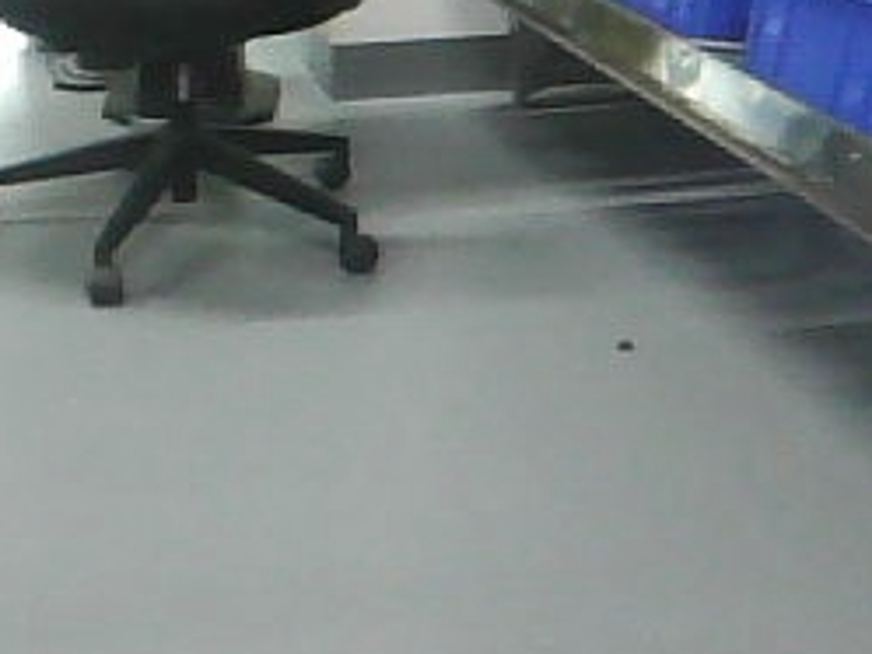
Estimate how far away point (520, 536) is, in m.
1.910
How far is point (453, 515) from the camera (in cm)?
195.0
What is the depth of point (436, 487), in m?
2.022
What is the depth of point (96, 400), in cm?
224.4
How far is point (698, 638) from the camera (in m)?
1.684
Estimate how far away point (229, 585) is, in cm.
184.6
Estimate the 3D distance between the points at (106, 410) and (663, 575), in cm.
75.6
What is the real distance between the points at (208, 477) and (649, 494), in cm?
51.5
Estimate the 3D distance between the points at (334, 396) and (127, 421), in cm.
29.9
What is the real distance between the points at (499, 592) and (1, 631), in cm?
51.7
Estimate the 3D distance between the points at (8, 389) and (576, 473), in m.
0.745
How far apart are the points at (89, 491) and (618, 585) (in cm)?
62.2
